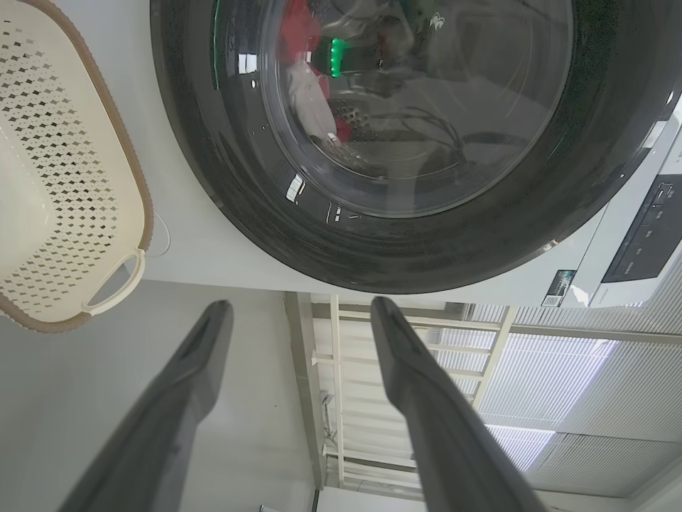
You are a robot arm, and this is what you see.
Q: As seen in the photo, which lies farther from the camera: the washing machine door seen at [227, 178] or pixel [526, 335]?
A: Pixel [526, 335].
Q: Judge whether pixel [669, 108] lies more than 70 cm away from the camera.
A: No.
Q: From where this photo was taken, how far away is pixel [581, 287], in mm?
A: Roughly 481 mm.
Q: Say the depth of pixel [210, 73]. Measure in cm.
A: Roughly 32.9 cm.
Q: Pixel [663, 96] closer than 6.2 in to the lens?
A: No.
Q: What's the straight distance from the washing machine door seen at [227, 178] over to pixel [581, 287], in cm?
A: Roughly 47.7 cm.
